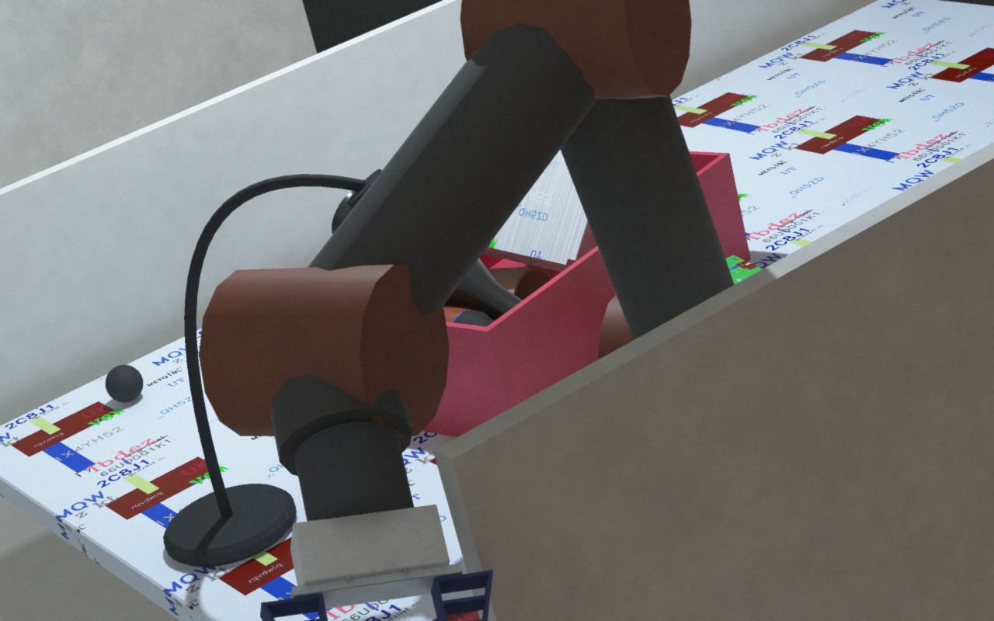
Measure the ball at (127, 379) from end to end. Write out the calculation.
Actual size ≈ 3.9 cm
Endpoints: (111, 396), (137, 370)
Size in the image = √((137 - 111)² + (396 - 370)²) = 37 px
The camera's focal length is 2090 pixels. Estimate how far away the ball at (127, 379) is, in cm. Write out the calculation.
Depth = focal length × actual size / size in the image = 2090 × 3.9 / 37 = 220.3 cm
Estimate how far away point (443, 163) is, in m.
1.31
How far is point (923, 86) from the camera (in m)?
2.51
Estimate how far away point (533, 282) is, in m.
2.14
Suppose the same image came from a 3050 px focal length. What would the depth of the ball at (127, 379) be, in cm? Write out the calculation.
Depth = focal length × actual size / size in the image = 3050 × 3.9 / 37 = 321.5 cm
